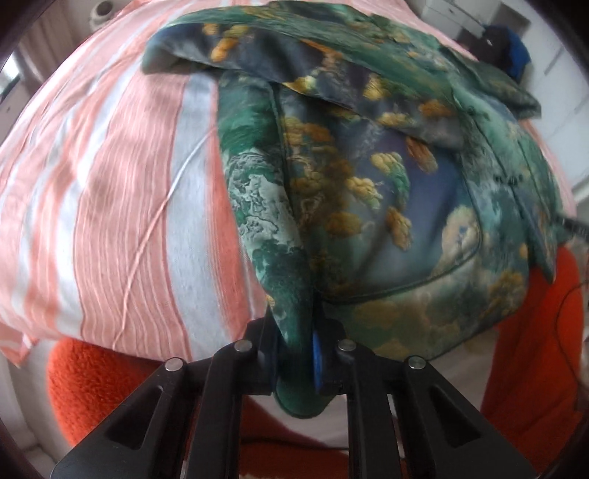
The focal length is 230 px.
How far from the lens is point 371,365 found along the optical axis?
0.197 feet

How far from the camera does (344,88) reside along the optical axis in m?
0.12

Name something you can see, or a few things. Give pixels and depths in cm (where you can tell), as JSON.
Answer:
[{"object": "orange fleece", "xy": [110, 386]}, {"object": "large green jacket", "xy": [386, 191], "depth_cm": 12.2}]

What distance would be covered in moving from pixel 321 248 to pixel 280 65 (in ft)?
0.40

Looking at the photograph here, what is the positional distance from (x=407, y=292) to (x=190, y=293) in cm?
12.0

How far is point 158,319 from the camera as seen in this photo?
0.363 ft

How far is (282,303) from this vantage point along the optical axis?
83 mm

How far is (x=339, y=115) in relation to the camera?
133mm

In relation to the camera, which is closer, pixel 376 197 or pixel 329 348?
pixel 329 348

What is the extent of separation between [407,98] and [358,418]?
0.17 meters

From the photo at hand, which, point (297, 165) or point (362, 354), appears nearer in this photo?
point (362, 354)

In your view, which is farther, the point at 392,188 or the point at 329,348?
the point at 392,188

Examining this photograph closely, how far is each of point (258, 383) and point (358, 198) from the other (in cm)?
10.1

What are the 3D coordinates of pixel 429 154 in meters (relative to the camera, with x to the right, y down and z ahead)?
(0.095, -0.061, 0.131)

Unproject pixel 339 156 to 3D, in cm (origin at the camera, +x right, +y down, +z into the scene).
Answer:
(2.7, -5.1, 12.6)

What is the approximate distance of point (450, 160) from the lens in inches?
5.30

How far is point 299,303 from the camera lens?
0.08 metres

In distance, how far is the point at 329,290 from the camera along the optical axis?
0.365ft
